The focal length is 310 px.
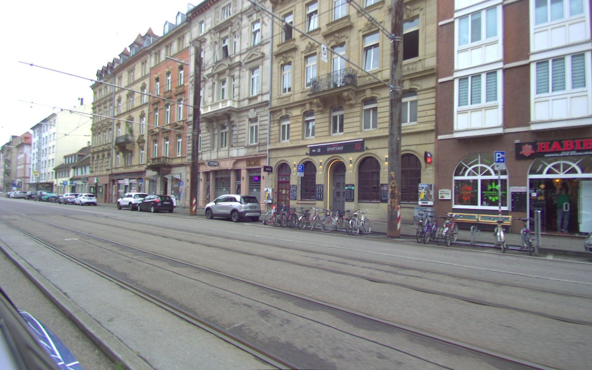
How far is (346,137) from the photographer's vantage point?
59.8 feet

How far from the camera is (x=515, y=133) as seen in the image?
509 inches

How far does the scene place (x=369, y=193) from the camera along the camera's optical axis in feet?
57.6

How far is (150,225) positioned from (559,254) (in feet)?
51.5

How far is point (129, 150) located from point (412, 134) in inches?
1384

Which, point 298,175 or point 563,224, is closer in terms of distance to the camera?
point 563,224

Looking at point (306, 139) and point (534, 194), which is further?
point (306, 139)

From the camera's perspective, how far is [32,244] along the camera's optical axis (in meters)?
8.18

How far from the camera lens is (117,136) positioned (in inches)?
1707

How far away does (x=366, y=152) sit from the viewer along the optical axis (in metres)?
17.5

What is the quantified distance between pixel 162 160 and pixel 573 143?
31.4m

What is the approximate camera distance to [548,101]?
1194cm

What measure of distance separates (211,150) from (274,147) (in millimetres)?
8125

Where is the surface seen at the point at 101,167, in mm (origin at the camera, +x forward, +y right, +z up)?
(46595, -28751, 2394)

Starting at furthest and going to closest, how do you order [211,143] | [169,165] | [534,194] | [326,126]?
[169,165], [211,143], [326,126], [534,194]

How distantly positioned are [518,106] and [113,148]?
45.7 m

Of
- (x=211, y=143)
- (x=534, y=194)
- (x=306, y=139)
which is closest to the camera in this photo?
(x=534, y=194)

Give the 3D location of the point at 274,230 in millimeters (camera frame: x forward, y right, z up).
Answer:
(14042, -772, -2052)

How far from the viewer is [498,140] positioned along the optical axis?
526 inches

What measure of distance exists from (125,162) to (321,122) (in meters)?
32.1

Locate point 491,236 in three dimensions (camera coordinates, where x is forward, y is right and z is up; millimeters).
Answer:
(12043, 7842, -1983)

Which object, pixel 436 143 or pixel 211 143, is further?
pixel 211 143

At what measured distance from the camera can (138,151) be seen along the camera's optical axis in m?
38.1
